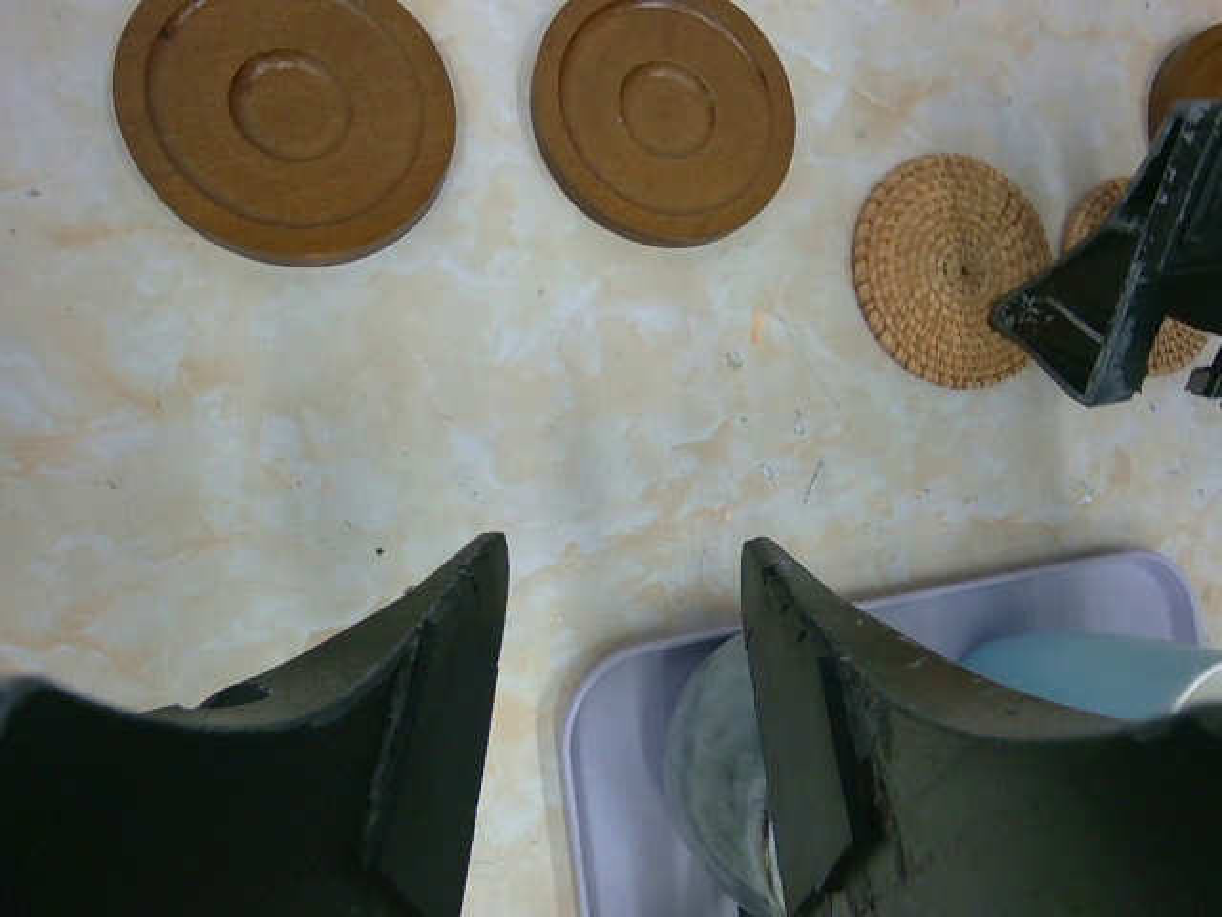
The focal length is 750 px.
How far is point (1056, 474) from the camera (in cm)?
34.7
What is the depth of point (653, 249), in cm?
29.9
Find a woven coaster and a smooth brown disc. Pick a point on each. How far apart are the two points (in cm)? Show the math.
Woven coaster: at (1177, 348), depth ≈ 36.5 cm
Smooth brown disc: at (287, 123), depth ≈ 25.9 cm
Gap in the image plane ≈ 39.7 cm
Depth gap = 36.5 − 25.9 = 10.6 cm
Distance = √(gap in the image plane² + depth gap²) = √(39.7² + 10.6²) = 41.1 cm
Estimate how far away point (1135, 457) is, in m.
0.36
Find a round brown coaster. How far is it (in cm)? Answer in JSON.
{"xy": [948, 237], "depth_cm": 33.3}
